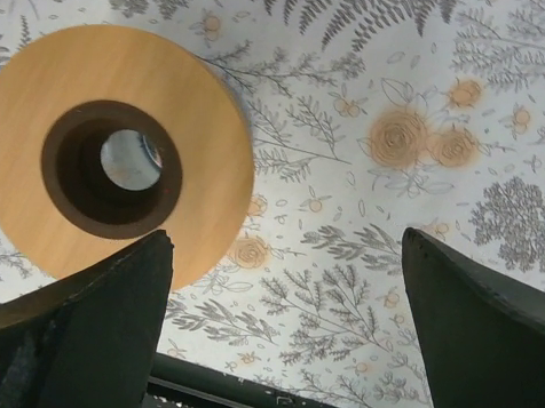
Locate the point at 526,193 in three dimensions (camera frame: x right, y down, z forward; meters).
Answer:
(0.189, -0.008, 0.325)

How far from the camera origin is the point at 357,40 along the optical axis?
301 millimetres

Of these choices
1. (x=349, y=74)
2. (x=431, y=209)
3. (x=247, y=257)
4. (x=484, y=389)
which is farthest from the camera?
(x=247, y=257)

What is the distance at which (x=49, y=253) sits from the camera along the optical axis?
20.6 cm

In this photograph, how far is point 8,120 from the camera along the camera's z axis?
0.189 metres

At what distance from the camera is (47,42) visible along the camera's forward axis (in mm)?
178

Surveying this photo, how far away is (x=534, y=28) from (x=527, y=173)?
0.334ft

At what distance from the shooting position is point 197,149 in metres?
0.187

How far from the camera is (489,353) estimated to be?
0.084 m

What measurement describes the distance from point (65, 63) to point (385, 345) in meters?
0.314

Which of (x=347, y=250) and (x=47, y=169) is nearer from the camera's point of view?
(x=47, y=169)

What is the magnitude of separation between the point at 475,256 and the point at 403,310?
71 millimetres

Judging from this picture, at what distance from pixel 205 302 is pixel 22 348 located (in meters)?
0.309

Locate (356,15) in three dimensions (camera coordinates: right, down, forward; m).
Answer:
(0.057, -0.128, 0.296)

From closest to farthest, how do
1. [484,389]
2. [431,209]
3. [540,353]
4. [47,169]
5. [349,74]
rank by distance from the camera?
[540,353], [484,389], [47,169], [349,74], [431,209]

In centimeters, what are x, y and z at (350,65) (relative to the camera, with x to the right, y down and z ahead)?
(5.5, -9.7, 30.7)

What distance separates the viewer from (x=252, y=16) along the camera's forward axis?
11.88 inches

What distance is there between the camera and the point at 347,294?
0.361 metres

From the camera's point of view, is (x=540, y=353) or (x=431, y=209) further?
(x=431, y=209)

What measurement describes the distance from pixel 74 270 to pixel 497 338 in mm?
182

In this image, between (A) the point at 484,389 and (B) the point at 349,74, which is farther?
(B) the point at 349,74

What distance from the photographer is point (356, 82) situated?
12.20 inches

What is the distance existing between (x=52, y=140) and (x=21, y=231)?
0.151ft
